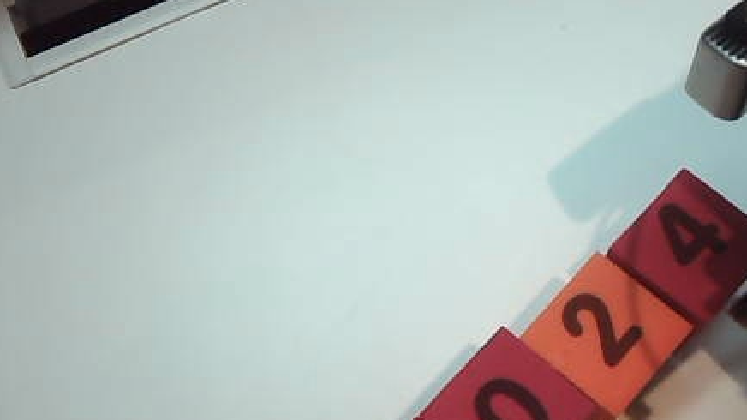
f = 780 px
Q1. What would you say the width of the pinkish-red block seen at column 691, row 246 is? No need to be exact. Answer in a sentence.
A1. I'd put it at 48 millimetres.

Q2. How far does the orange block seen at column 603, row 331 sit from the pinkish-red block seen at column 691, row 246? No need to be exact. Tell me briefly.
A2. ~51 millimetres

Q3. how far away is the pinkish-red block seen at column 691, row 246 from the camera in this shot
No need to be exact. Tell me briefly.
A3. Estimated at 320 millimetres.

